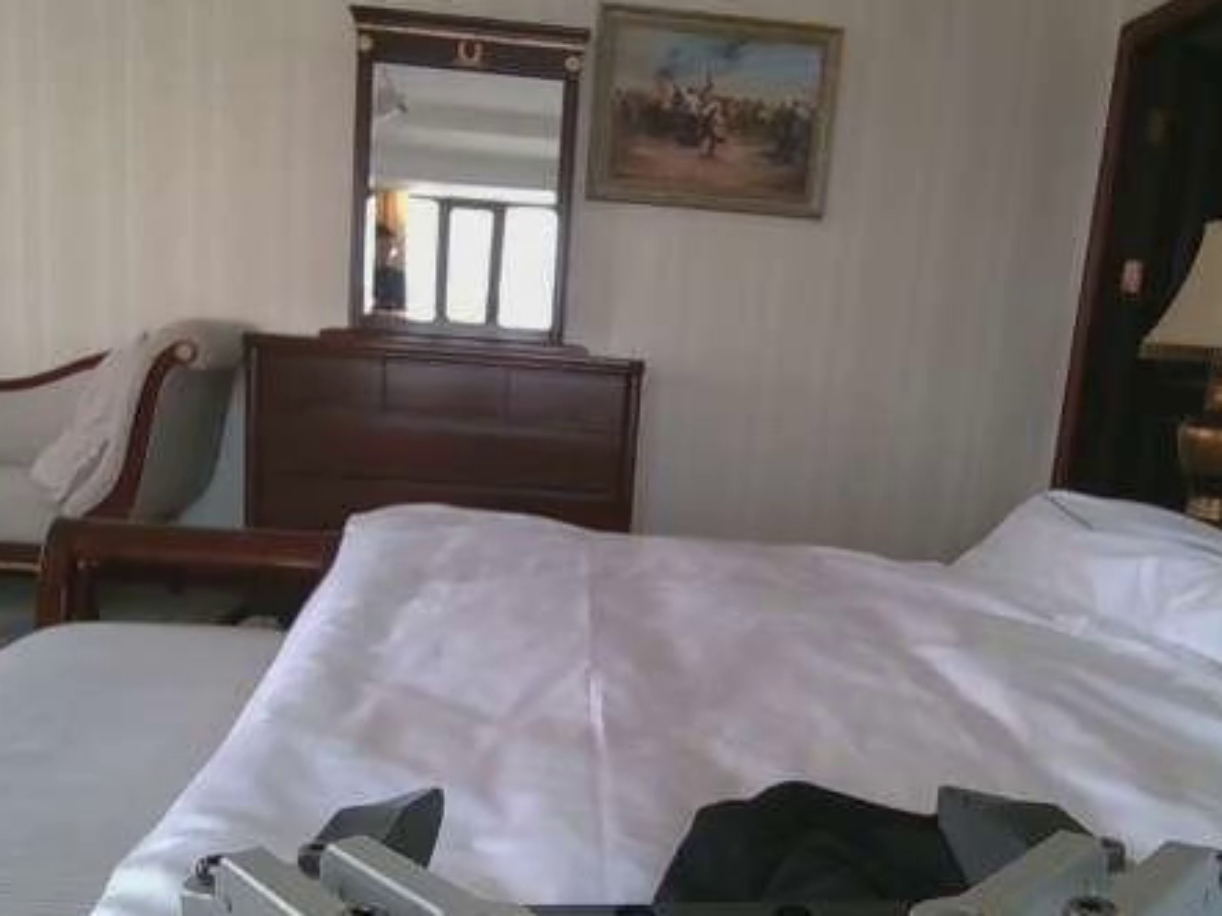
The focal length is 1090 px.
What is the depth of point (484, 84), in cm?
340.6
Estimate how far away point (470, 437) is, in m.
3.21
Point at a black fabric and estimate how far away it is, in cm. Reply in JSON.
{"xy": [798, 842], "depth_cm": 68.0}
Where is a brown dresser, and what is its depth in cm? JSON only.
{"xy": [368, 420], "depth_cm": 316.6}
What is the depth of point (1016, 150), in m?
3.66
